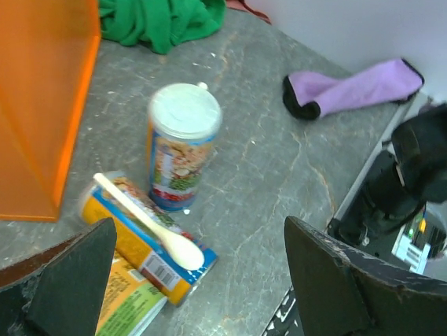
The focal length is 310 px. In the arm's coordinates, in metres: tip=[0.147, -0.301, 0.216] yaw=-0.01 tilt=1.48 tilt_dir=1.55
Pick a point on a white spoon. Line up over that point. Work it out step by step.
White spoon: pixel (153, 224)
Going straight down, the gripper lands at: (170, 303)
Error right in the picture: about -0.022 m
Error up in the picture: about 0.062 m
Picture right, in the arm's axes = (cos(yaw), sin(yaw)) = (cos(-0.01), sin(-0.01)) = (1.000, -0.010)
Picture up, in the arm's axes = (-sin(yaw), cos(yaw)) = (0.010, 1.000)
Move = error right * picture right + error up * picture up = -0.022 * (1.000, -0.010) + 0.062 * (0.010, 1.000) = (-0.021, 0.062) m
Target = tip + move = (0.147, -0.301) + (-0.021, 0.062) = (0.126, -0.239) m
Length of the move = sqrt((-0.021)^2 + 0.062^2) = 0.065 m
Already lined up (within 0.02 m)? 0.065 >= 0.02, so no
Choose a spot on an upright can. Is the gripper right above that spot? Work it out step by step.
Upright can: pixel (181, 149)
Going straight down, the gripper lands at: (170, 303)
Error right in the picture: about -0.003 m
Error up in the picture: about 0.111 m
Picture right, in the arm's axes = (cos(yaw), sin(yaw)) = (cos(-0.01), sin(-0.01)) = (1.000, -0.010)
Picture up, in the arm's axes = (-sin(yaw), cos(yaw)) = (0.010, 1.000)
Move = error right * picture right + error up * picture up = -0.003 * (1.000, -0.010) + 0.111 * (0.010, 1.000) = (-0.002, 0.111) m
Target = tip + move = (0.147, -0.301) + (-0.002, 0.111) = (0.145, -0.190) m
Length of the move = sqrt((-0.002)^2 + 0.111^2) = 0.111 m
Lined up (within 0.02 m)? 0.111 >= 0.02, so no
